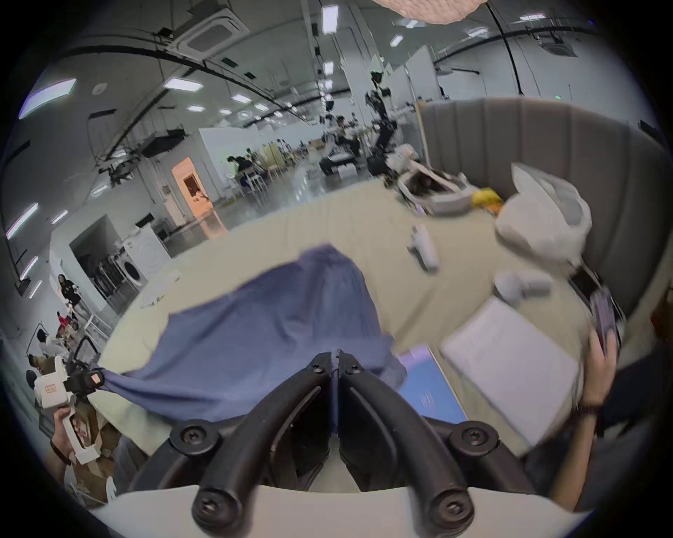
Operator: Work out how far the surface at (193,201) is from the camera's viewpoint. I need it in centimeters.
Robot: 576.8
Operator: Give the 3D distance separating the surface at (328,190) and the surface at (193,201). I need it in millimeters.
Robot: 5972
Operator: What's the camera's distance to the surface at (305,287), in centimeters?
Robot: 41.4
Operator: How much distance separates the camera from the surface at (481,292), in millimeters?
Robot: 296
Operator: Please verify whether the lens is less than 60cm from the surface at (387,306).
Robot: Yep
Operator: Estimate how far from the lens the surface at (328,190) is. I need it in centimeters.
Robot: 290.6
